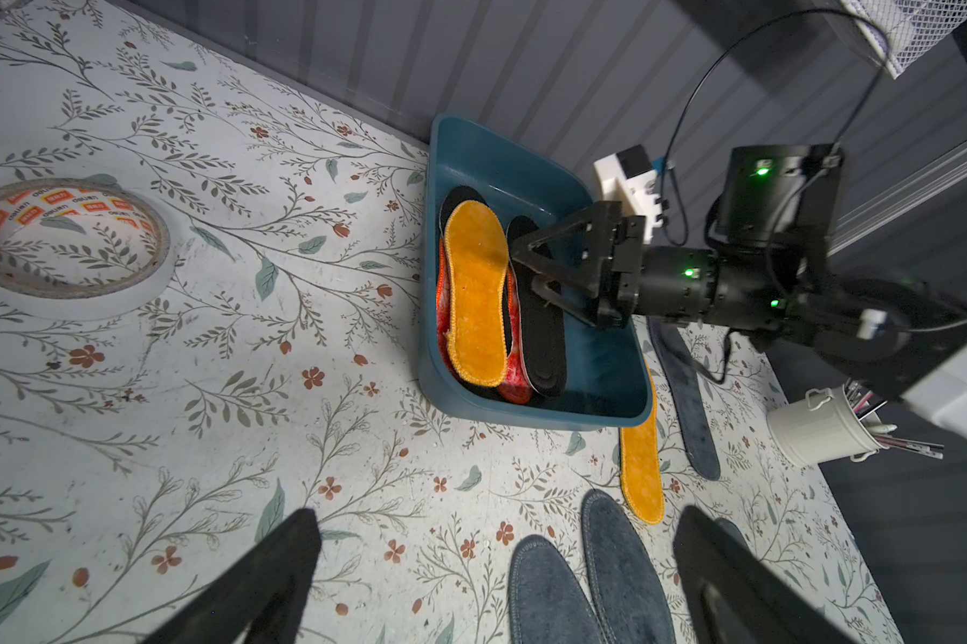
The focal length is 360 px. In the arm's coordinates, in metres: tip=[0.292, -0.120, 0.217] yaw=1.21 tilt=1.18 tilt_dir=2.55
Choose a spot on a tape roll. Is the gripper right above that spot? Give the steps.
Tape roll: at (76, 249)
Where the gripper would land: (345, 577)
Error right in the picture: about -0.218 m
Error up in the picture: about 0.168 m
Picture right, in the arm's axes = (cos(yaw), sin(yaw)) = (cos(1.21), sin(1.21)) = (0.353, 0.936)
Picture up, in the arm's axes = (-sin(yaw), cos(yaw)) = (-0.936, 0.353)
Move = error right * picture right + error up * picture up = -0.218 * (0.353, 0.936) + 0.168 * (-0.936, 0.353) = (-0.234, -0.145) m
Target = tip + move = (0.292, -0.120) + (-0.234, -0.145) = (0.058, -0.265) m
Length of the move = sqrt((-0.234)^2 + (-0.145)^2) = 0.275 m
Lined up (within 0.02 m)? 0.275 >= 0.02, so no
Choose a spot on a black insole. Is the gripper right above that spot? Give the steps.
Black insole: at (544, 357)
Where the gripper would land: (345, 577)
Error right in the picture: about 0.153 m
Error up in the picture: about 0.184 m
Picture right, in the arm's axes = (cos(yaw), sin(yaw)) = (cos(1.21), sin(1.21)) = (0.353, 0.936)
Picture up, in the arm's axes = (-sin(yaw), cos(yaw)) = (-0.936, 0.353)
Move = error right * picture right + error up * picture up = 0.153 * (0.353, 0.936) + 0.184 * (-0.936, 0.353) = (-0.118, 0.208) m
Target = tip + move = (0.292, -0.120) + (-0.118, 0.208) = (0.174, 0.088) m
Length of the move = sqrt((-0.118)^2 + 0.208^2) = 0.239 m
Lined up (within 0.02 m)? 0.239 >= 0.02, so no
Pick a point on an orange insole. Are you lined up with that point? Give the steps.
Orange insole: at (475, 241)
Where the gripper would land: (345, 577)
Error right in the picture: about 0.061 m
Error up in the picture: about 0.287 m
Picture right, in the arm's axes = (cos(yaw), sin(yaw)) = (cos(1.21), sin(1.21)) = (0.353, 0.936)
Picture up, in the arm's axes = (-sin(yaw), cos(yaw)) = (-0.936, 0.353)
Move = error right * picture right + error up * picture up = 0.061 * (0.353, 0.936) + 0.287 * (-0.936, 0.353) = (-0.247, 0.158) m
Target = tip + move = (0.292, -0.120) + (-0.247, 0.158) = (0.045, 0.038) m
Length of the move = sqrt((-0.247)^2 + 0.158^2) = 0.293 m
Lined up (within 0.02 m)? 0.293 >= 0.02, so no
